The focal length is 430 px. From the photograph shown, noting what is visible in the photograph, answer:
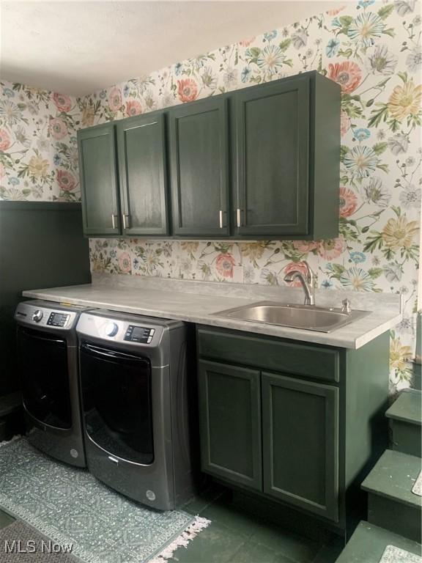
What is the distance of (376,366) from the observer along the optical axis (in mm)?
1972

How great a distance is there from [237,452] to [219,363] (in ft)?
1.40

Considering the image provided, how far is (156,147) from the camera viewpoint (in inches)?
101

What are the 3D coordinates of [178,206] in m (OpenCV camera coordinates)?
(-0.19, -0.44, 2.52)

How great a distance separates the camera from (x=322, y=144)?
2023 millimetres

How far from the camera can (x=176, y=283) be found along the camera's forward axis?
299 centimetres

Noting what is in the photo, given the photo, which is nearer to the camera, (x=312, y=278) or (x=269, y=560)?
(x=269, y=560)

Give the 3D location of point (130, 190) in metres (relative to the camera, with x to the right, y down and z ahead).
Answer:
(-0.52, -0.58, 2.76)

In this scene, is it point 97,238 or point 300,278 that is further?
point 97,238

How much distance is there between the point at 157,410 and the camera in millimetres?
2057

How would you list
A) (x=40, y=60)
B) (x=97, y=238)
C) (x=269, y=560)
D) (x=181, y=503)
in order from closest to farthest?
(x=269, y=560), (x=181, y=503), (x=40, y=60), (x=97, y=238)

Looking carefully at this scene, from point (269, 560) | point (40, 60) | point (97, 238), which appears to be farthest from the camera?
point (97, 238)

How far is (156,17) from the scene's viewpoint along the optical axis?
7.11ft

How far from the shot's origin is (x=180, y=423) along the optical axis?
2141mm

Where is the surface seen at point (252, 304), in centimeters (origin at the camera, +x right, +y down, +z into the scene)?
(23, 13, 240)

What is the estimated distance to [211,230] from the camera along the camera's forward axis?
2373mm

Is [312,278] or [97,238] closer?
[312,278]

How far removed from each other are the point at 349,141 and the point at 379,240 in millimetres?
519

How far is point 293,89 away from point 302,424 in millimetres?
1487

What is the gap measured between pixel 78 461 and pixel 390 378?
1814mm

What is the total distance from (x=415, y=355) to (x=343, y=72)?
4.72ft

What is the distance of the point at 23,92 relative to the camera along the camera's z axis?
10.2ft

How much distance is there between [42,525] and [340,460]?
1.46 meters
